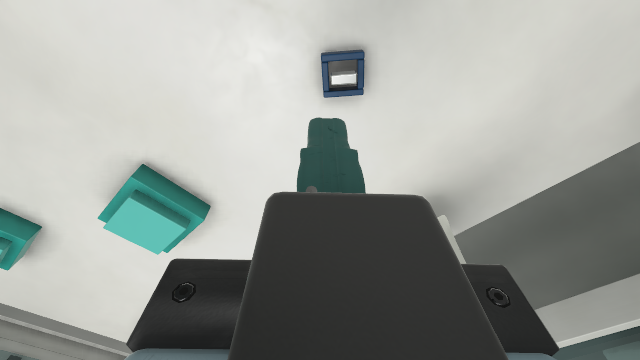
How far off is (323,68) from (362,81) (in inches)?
1.94

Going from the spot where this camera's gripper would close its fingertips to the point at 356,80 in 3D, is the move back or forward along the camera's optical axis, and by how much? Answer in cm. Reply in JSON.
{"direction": "forward", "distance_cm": 14.5}

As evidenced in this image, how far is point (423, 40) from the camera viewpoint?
0.312 metres

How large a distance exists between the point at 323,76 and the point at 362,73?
46 millimetres

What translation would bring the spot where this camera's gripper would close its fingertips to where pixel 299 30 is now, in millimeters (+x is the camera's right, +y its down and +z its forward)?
(-27, -138, 139)

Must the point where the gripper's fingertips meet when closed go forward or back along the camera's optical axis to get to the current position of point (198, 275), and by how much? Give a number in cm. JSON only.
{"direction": "back", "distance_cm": 10.5}

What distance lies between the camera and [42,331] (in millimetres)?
888

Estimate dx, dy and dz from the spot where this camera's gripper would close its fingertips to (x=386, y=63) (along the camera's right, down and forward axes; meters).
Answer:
(0.076, -0.111, 0.161)

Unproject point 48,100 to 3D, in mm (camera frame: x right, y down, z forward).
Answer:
(-351, -103, 350)

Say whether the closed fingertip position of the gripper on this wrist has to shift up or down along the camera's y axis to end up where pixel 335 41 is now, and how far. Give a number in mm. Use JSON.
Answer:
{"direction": "up", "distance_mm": 129}

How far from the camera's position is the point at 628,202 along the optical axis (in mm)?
727

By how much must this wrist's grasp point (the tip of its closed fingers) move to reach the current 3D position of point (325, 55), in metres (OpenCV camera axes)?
(0.002, -0.111, 0.142)

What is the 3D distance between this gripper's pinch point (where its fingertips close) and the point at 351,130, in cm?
22.1

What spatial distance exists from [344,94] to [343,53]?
0.153 feet

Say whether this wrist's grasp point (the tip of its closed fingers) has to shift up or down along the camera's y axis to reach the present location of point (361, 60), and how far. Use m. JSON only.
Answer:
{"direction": "up", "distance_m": 0.107}

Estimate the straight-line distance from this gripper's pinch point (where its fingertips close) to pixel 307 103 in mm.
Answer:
204

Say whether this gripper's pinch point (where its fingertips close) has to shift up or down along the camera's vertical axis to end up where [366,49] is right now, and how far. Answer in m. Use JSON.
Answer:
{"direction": "up", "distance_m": 0.123}

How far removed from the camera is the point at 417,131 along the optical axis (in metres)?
0.382

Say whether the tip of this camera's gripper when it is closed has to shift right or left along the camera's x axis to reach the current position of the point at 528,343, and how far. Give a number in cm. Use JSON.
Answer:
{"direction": "right", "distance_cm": 3.5}

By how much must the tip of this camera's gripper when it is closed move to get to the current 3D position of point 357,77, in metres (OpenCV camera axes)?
(0.041, -0.092, 0.158)
